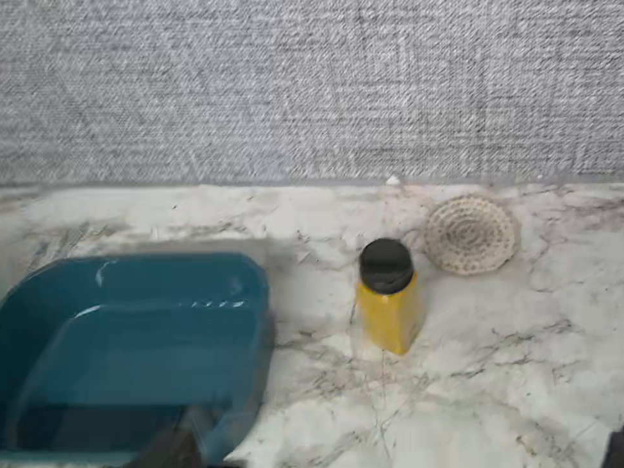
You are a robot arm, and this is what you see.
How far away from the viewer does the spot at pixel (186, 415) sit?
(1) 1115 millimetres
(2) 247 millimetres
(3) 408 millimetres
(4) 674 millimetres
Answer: 3
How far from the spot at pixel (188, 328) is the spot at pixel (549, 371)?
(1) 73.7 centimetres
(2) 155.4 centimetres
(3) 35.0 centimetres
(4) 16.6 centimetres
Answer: 3
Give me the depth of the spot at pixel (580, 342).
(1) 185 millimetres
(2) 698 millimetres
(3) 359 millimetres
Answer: 3
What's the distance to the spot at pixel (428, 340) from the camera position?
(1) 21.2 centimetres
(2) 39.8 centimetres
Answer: 2
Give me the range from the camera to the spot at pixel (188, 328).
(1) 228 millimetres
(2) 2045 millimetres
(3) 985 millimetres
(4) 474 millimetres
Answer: 4
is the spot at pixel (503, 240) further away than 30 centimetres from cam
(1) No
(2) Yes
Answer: 2
